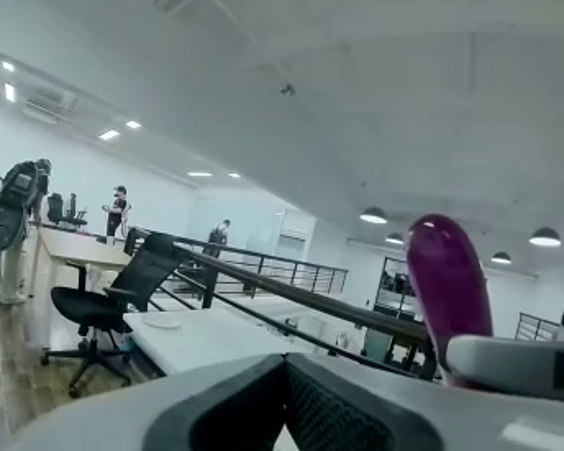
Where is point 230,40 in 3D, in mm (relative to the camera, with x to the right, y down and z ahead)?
(-670, -2413, 2787)

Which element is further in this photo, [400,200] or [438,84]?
[400,200]

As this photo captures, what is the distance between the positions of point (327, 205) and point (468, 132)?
12.224 feet

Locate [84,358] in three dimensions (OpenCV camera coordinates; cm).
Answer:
(-141.4, 92.8, 135.0)

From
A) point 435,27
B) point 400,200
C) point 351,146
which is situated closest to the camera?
point 435,27

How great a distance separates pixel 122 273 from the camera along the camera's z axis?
181.8cm

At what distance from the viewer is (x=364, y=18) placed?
2135 mm

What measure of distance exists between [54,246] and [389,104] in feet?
14.347

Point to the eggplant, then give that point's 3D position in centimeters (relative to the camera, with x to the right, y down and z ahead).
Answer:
(450, 282), at (11.6, 3.9, 14.8)

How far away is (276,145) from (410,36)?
2.661m

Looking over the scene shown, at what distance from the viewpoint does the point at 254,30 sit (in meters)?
2.568

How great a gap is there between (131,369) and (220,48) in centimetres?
375.0

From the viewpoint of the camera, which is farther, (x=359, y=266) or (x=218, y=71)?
(x=359, y=266)

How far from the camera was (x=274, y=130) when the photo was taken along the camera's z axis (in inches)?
163.48

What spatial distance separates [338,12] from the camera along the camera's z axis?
84.47 inches

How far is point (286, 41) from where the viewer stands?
2.681 meters

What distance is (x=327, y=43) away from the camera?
8.504 ft

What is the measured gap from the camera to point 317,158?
5.306 m
